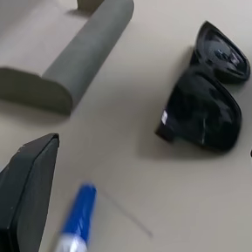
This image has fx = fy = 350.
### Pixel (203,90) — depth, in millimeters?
~244 millimeters

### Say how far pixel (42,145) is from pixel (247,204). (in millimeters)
~142 millimeters

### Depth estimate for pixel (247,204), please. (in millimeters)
~203 millimeters

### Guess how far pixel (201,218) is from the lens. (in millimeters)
~194 millimeters

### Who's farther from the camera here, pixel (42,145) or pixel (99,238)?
pixel (99,238)

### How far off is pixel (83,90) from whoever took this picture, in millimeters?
~251 millimeters

